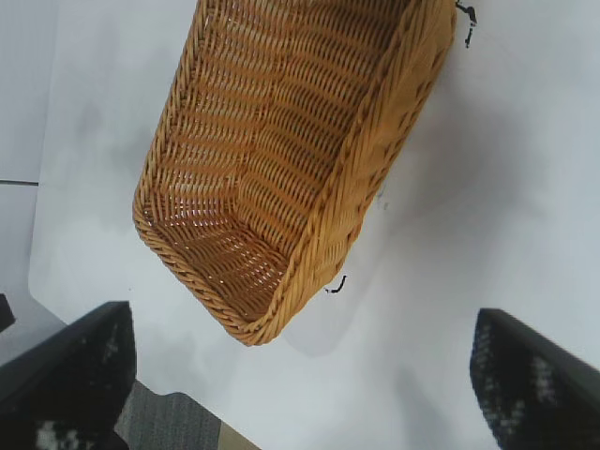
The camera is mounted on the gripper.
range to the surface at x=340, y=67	36.3 centimeters
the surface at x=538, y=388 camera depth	9.3 centimeters
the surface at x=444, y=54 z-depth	30.2 centimeters
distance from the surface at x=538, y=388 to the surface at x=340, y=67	30.9 centimeters
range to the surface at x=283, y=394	41.3 centimeters
